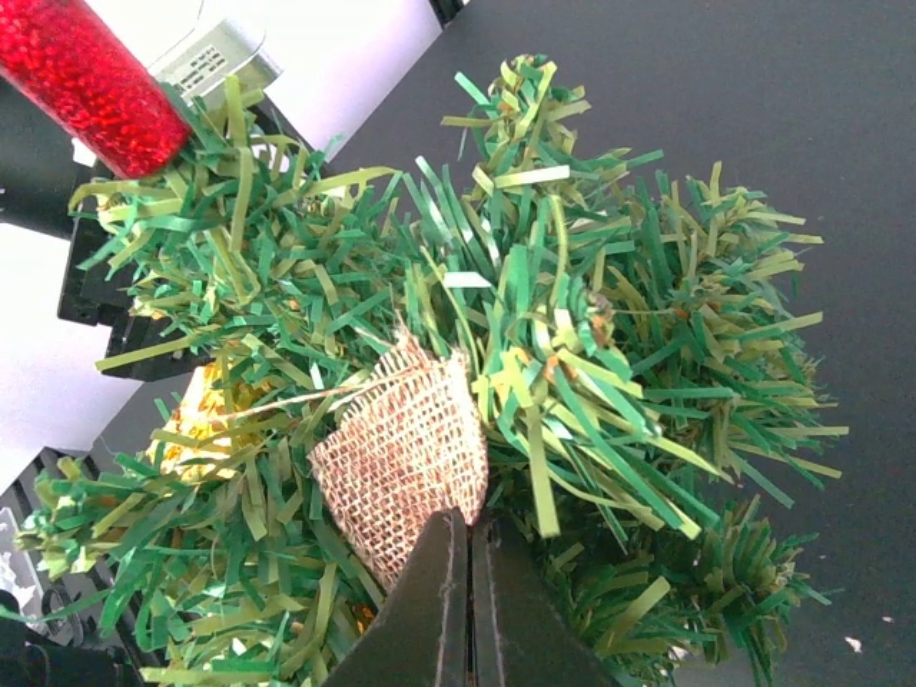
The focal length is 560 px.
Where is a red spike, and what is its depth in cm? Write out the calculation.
Location: (86, 79)
Edges: (53, 118), (120, 41)
Apparent size = √((120 - 53)² + (118 - 41)²) = 102 px
True size ≈ 1.2 cm
Depth = focal length × true size / apparent size = 560 × 1.2 / 102 = 6.6 cm
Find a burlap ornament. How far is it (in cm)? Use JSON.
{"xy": [401, 452], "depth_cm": 9.1}
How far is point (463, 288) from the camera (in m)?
0.087
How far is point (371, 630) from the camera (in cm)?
5.7
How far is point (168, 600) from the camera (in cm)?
8.4
